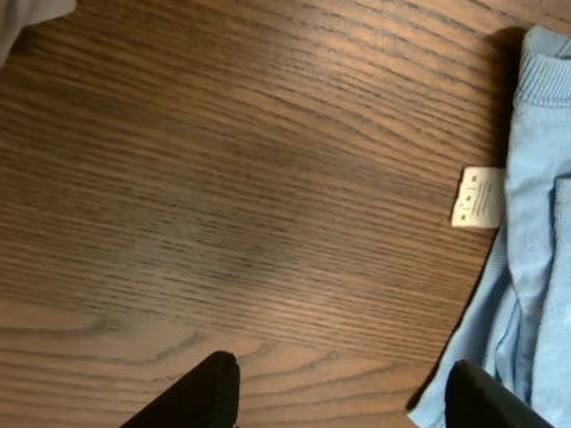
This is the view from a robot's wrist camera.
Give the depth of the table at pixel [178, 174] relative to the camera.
17.4 cm
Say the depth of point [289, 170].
17.5 cm
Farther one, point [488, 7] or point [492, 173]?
point [492, 173]
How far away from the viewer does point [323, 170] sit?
17.5 cm
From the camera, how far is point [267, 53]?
15.8 cm
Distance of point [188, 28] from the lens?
15.5 cm
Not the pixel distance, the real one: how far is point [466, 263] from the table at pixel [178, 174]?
12.7 cm
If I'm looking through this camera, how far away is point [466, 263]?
19.3 cm
